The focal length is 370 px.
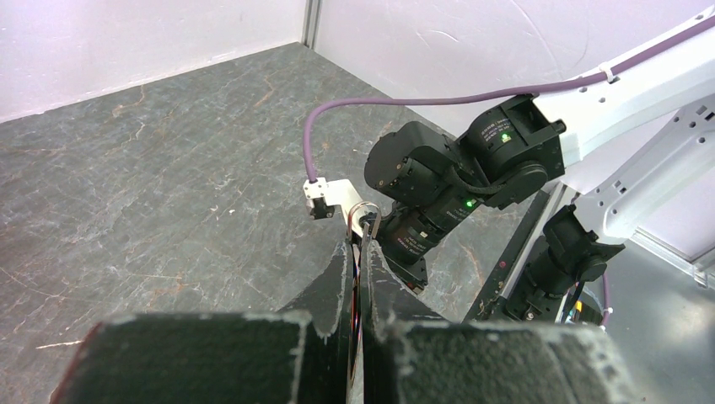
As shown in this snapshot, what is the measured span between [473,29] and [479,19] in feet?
0.07

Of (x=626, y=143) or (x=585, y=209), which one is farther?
(x=626, y=143)

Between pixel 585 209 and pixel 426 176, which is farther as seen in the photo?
pixel 585 209

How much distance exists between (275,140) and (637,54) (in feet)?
1.75

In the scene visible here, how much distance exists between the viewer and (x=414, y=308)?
82 millimetres

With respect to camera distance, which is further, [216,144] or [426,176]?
[216,144]

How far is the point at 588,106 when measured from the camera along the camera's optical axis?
0.981ft

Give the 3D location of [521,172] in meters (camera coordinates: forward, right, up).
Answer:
(0.300, 0.131, 0.026)

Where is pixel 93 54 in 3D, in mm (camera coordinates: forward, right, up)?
(600, -450, 248)

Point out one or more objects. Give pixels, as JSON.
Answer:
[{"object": "ring", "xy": [364, 219]}]

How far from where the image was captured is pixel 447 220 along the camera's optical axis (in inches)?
13.51

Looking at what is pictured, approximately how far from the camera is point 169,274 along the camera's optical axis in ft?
1.46

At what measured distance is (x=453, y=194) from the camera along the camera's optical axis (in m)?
0.32

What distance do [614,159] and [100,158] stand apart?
0.90m

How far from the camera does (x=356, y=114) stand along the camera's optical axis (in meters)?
0.78

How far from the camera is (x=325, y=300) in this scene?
87 millimetres

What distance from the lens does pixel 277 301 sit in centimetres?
45.6

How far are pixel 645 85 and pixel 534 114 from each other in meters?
0.09
